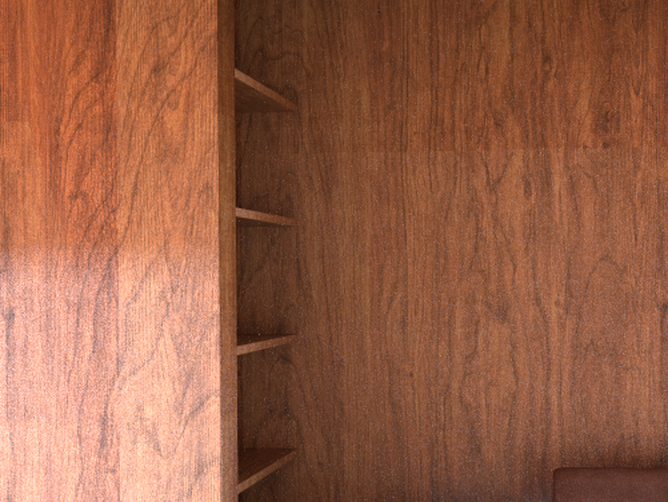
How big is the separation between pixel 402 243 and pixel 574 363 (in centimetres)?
68

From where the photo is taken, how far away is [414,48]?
3.87 metres

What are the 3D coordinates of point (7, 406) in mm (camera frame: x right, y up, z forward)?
(-864, -415, 3228)

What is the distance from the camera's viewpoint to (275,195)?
13.0ft

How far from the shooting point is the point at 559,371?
3.75 meters

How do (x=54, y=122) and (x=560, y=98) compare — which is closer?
(x=54, y=122)

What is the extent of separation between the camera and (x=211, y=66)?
3.13 metres

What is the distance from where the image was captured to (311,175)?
3933 millimetres

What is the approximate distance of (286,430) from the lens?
12.9 feet

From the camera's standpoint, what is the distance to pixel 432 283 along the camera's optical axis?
3.84m

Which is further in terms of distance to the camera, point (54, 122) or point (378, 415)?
point (378, 415)

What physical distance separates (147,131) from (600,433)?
5.59 ft

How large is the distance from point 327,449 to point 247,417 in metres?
0.29

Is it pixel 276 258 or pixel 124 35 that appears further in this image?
pixel 276 258

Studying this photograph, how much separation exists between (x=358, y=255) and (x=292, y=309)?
0.28 metres

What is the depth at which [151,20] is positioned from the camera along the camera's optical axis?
125 inches

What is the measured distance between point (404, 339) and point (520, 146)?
0.73 m

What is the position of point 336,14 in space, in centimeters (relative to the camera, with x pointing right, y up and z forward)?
(1, 78, 393)

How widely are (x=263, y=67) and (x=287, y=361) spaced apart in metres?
0.97

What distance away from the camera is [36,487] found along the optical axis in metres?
3.21

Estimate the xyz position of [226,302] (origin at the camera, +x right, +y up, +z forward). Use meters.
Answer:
(-0.28, -0.14, 3.16)
